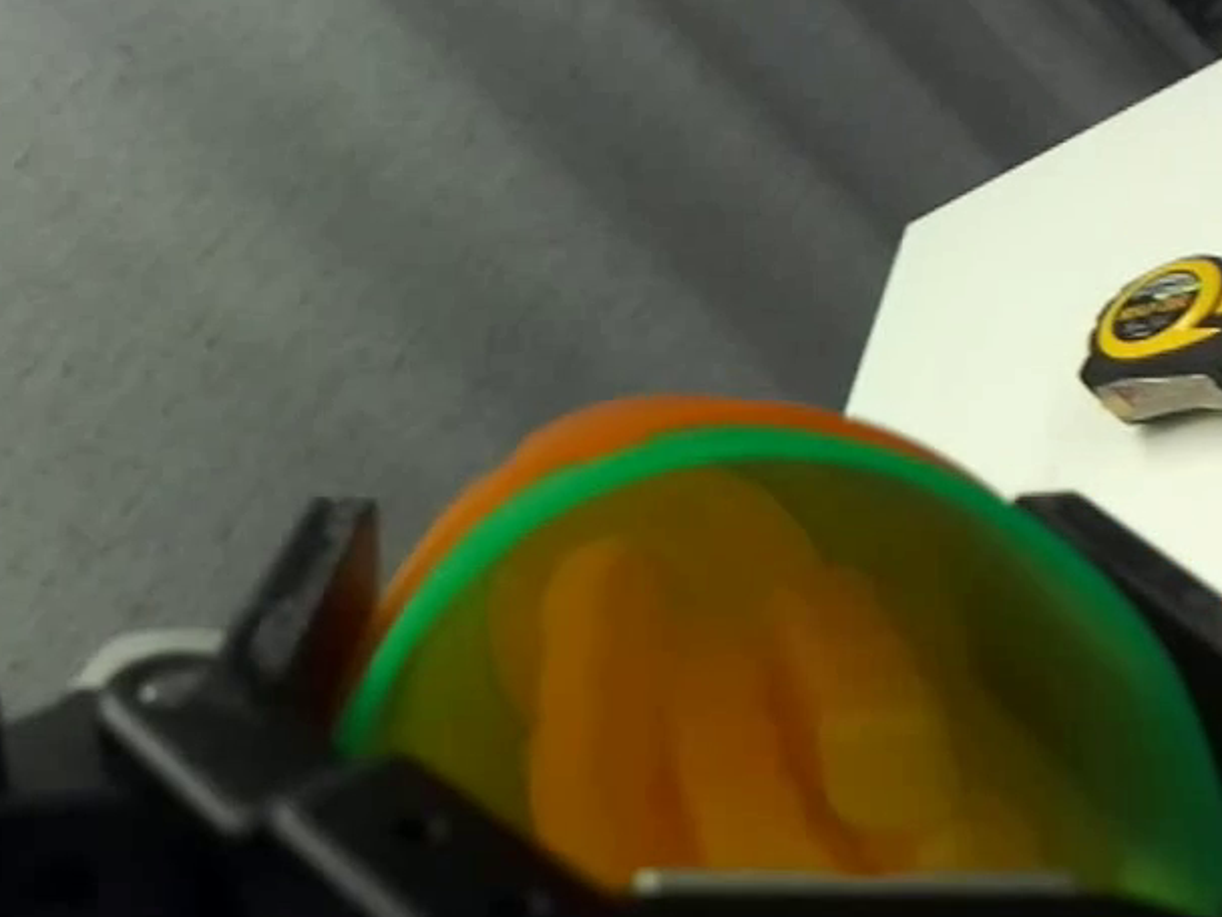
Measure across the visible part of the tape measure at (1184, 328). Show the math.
Real size ≈ 7.3 cm
Edge pixels: (1179, 260), (1192, 414)
Size in pixels = sqrt((1192 - 1179)^2 + (414 - 260)^2) = 155 px
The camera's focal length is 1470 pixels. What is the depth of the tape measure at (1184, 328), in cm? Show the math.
Distance from the camera = focal length * real size / size in pixels = 1470 * 7.3 / 155 = 69.2 cm
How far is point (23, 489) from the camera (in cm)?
109.5
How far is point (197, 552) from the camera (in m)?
1.149
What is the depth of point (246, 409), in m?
1.224
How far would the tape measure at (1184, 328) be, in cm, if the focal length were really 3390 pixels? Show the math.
Distance from the camera = focal length * real size / size in pixels = 3390 * 7.3 / 155 = 159.7 cm
